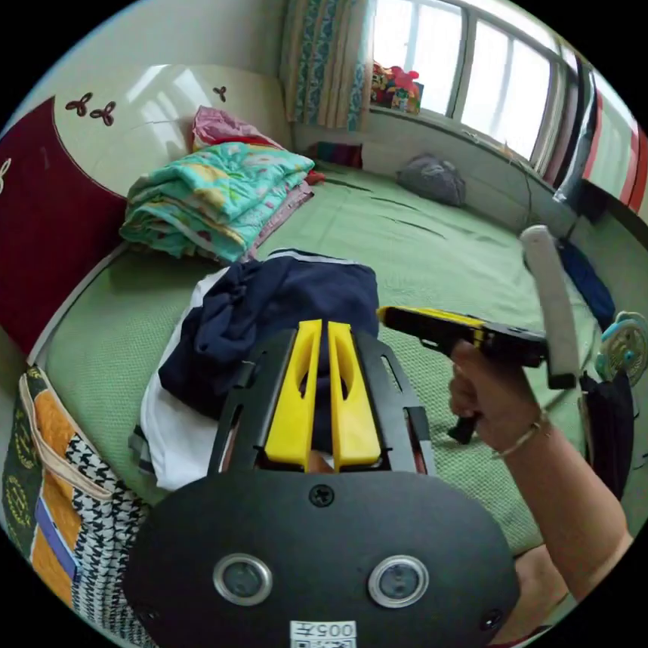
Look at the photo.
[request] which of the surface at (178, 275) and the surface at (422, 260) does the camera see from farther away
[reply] The surface at (422, 260)
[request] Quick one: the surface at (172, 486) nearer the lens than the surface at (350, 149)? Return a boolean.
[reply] True
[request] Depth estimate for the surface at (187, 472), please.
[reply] 19 centimeters
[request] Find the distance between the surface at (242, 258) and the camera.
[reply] 47 centimeters
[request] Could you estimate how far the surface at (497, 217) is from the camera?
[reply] 119 centimeters
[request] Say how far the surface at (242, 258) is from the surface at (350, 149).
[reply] 137 centimeters
